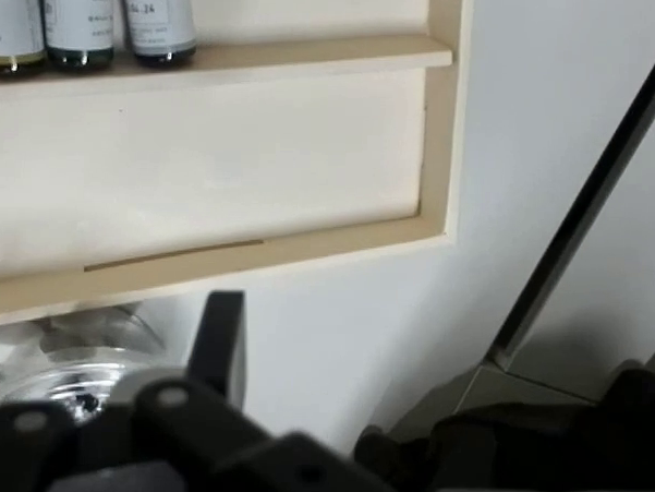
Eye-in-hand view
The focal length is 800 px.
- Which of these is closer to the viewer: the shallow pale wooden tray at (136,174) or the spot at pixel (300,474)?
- the spot at pixel (300,474)
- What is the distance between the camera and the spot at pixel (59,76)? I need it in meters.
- 0.283 m
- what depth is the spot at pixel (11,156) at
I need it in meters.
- 0.306 m
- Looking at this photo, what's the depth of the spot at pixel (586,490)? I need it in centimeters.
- 42.7 cm
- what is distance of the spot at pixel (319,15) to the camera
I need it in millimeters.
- 330 mm
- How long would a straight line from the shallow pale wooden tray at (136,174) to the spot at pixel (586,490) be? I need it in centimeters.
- 28.5 cm
